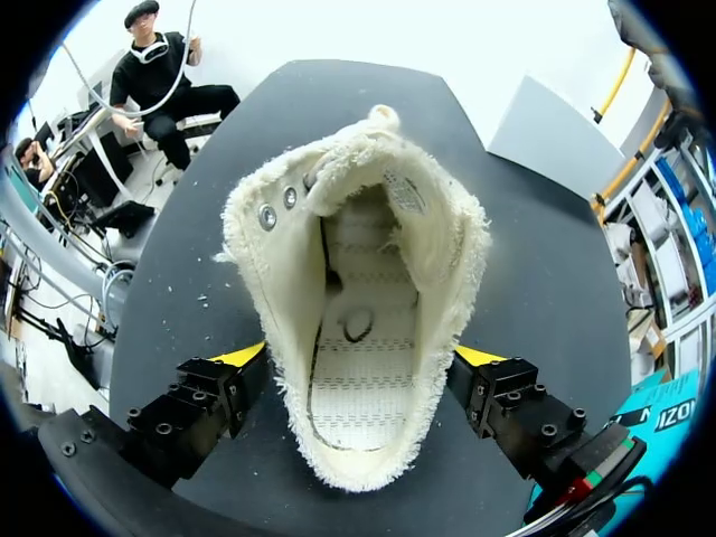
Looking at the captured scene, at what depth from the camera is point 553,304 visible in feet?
0.598

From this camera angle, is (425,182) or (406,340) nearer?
(425,182)

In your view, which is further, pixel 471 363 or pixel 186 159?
pixel 186 159

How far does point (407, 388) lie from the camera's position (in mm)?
131

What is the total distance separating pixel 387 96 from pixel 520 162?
0.246m

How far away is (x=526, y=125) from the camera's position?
0.740 ft

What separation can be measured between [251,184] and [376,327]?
11.2 cm

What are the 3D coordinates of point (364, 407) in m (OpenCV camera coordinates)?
(0.003, 0.085, 0.124)

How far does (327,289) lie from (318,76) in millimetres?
454

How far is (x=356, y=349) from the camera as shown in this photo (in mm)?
141

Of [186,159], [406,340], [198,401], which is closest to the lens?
[198,401]

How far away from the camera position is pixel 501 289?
18.4 cm

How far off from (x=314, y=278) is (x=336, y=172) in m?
0.076

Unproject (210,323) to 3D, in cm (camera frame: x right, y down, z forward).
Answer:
(-10.9, 4.2, 14.5)

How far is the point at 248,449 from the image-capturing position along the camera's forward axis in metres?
0.109

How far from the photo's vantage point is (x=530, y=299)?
182 millimetres

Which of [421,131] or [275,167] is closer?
[275,167]

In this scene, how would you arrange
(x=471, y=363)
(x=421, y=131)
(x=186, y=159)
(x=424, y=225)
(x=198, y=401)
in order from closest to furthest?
1. (x=198, y=401)
2. (x=471, y=363)
3. (x=424, y=225)
4. (x=421, y=131)
5. (x=186, y=159)

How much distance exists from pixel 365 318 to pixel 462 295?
82 millimetres

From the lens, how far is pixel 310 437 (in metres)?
0.085

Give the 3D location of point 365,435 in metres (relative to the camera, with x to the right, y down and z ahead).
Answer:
(0.004, 0.101, 0.114)

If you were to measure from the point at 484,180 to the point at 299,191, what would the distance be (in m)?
0.243

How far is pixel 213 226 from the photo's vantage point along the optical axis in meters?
0.182
